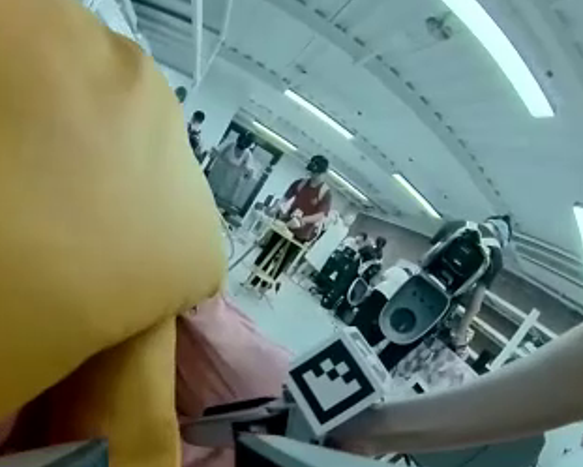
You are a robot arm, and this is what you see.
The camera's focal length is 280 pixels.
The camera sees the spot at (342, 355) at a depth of 24 cm.
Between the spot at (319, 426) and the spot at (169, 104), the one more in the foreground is the spot at (319, 426).
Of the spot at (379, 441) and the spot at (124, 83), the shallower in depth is the spot at (124, 83).
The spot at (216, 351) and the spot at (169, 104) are 33 cm apart.
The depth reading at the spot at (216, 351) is 38 cm.
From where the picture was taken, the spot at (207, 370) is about 37 cm away.
